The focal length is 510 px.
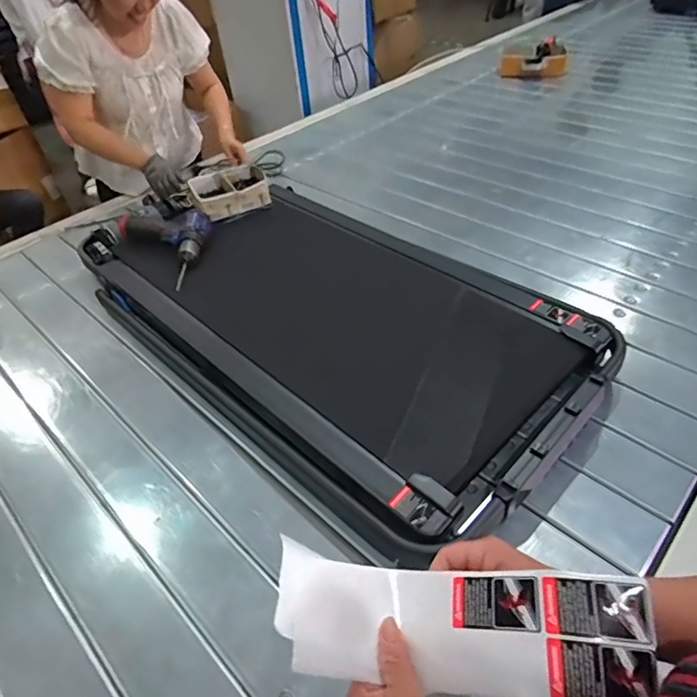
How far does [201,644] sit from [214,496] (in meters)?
0.202

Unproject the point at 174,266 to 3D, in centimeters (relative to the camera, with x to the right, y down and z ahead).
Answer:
(-36.3, -17.1, 106.4)

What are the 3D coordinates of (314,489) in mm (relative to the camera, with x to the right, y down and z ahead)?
(-48, 199, 718)

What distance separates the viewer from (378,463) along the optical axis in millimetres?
684

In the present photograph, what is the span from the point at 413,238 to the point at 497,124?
35.58 inches

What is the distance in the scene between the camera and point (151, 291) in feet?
3.451

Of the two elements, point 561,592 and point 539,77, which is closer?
point 561,592

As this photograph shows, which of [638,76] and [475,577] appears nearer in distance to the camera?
[475,577]

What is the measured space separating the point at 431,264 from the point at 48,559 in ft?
2.678

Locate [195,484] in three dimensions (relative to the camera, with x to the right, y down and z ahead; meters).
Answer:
(-0.235, 0.209, 0.781)

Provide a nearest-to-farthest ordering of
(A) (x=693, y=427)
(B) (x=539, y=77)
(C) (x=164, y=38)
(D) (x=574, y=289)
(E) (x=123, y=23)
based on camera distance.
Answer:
(A) (x=693, y=427) → (D) (x=574, y=289) → (E) (x=123, y=23) → (C) (x=164, y=38) → (B) (x=539, y=77)

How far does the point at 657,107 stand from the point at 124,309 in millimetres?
1870

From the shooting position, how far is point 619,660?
1.040ft

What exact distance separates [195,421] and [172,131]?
1091mm

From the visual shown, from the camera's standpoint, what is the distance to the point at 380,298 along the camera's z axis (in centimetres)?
100.5

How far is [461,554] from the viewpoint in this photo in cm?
41.5

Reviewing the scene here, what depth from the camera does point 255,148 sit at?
2.054m

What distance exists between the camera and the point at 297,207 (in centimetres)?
125.4

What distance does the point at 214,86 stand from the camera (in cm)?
163.8

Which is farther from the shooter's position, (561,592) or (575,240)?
(575,240)

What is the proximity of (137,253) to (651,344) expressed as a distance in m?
1.061

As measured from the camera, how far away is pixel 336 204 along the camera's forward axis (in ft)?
4.697

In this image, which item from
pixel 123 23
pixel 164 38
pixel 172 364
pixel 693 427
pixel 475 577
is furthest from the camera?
pixel 164 38
